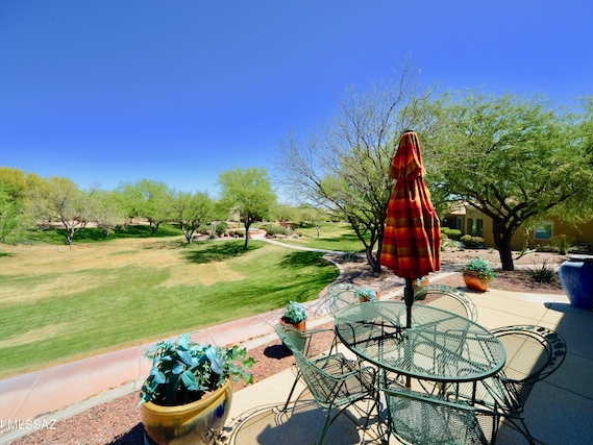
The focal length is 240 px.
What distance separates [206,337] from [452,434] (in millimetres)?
4983

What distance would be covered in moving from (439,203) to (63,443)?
12.5 m

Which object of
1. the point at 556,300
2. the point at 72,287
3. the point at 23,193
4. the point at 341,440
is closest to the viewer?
the point at 341,440

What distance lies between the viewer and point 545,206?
8.88 metres

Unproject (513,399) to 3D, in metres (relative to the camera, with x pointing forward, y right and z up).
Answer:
(2.15, 1.96, -1.60)

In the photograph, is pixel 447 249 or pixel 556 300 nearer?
pixel 556 300

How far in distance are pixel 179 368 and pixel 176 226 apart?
167 ft

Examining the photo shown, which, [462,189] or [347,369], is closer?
[347,369]

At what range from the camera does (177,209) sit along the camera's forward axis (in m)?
25.7

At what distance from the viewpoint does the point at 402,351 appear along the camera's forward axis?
2735 millimetres

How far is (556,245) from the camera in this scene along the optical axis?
48.9 ft

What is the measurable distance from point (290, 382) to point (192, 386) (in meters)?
1.80

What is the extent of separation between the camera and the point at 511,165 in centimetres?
846

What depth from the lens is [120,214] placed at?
3368cm

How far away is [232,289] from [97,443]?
28.4 ft

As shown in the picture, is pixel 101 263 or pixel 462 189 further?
pixel 101 263

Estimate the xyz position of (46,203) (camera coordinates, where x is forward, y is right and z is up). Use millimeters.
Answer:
(27873, -28604, 2144)

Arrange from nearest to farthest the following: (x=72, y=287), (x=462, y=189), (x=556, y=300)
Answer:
1. (x=556, y=300)
2. (x=462, y=189)
3. (x=72, y=287)

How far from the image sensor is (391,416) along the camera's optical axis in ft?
6.46

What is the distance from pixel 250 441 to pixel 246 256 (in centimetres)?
1673

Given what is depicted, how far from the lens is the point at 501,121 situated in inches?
355

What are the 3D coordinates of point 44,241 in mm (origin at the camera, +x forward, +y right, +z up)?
(26118, -27025, -2018)

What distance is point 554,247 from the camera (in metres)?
14.5
